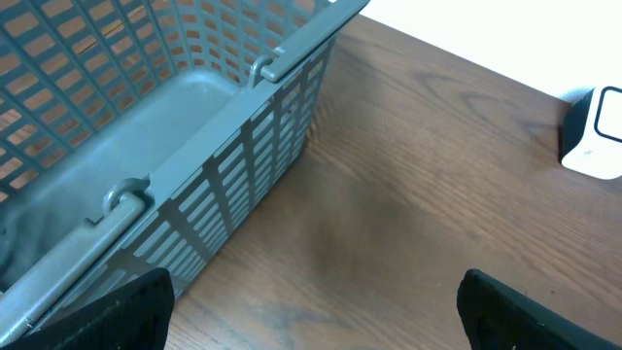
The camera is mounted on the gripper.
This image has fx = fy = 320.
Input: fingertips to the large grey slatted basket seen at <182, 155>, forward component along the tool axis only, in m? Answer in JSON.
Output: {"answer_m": 0.077}
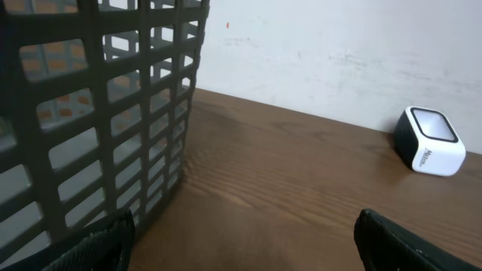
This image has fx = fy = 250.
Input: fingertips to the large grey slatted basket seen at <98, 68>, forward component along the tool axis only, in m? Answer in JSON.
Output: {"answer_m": 0.052}
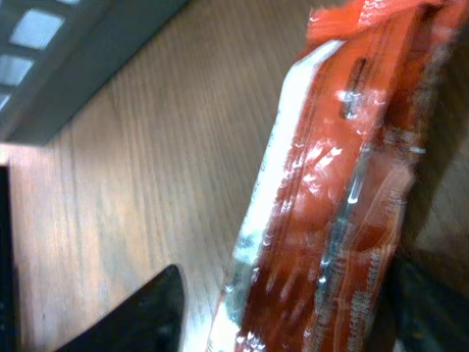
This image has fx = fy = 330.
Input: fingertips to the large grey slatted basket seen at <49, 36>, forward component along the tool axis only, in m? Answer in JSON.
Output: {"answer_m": 0.100}
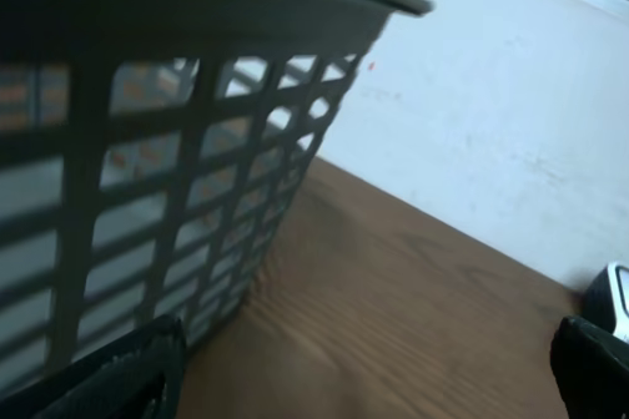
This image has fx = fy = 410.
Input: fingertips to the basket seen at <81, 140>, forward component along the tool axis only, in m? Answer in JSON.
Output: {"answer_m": 0.021}
